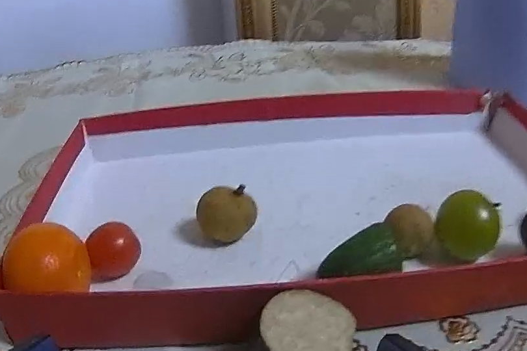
### If the frame were rotated by one half-turn, where would the red tomato at x=114, y=249 sit relative to the brown longan, right or left?
right

### If a robot wrongly reported which side of the brown longan the red tomato at x=114, y=249 is on, what did it report, left or right?
right

### Is the red tray at x=168, y=313 closer to the image's right edge than to its left edge?
no

